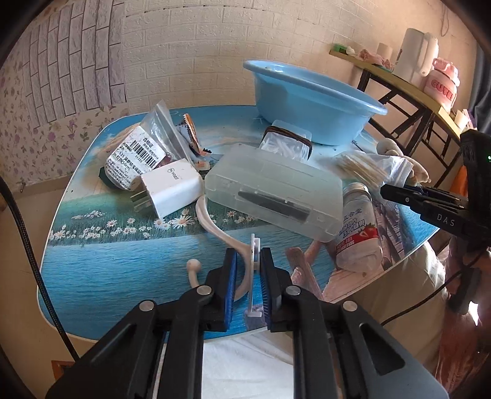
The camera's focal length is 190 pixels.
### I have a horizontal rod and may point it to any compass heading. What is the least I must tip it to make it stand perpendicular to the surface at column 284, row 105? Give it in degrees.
~15°

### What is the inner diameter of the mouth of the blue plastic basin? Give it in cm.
~23.9 cm

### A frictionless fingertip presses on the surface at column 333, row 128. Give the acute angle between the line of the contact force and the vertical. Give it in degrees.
~73°

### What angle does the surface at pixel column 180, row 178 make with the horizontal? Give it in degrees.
~2°

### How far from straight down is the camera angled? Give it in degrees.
~43°

